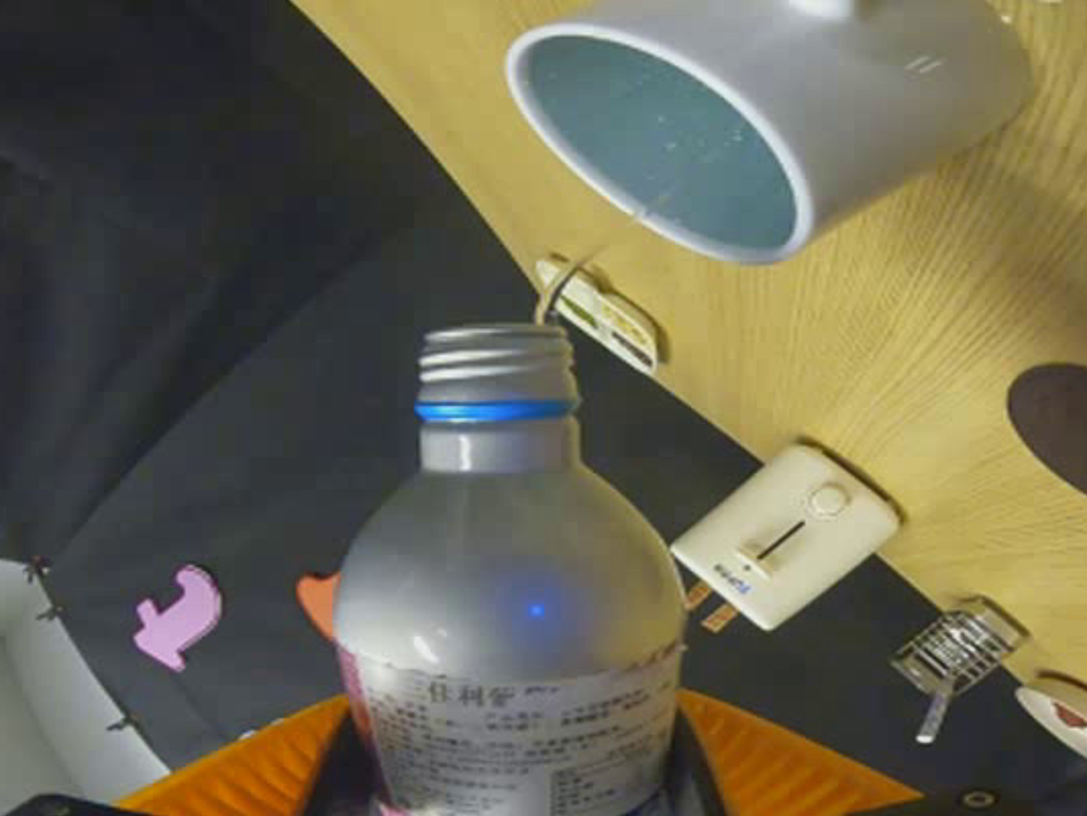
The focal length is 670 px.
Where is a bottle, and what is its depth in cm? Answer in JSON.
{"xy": [510, 621], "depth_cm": 9.6}
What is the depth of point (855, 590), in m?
0.781
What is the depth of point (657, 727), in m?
0.109
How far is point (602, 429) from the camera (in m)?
0.927
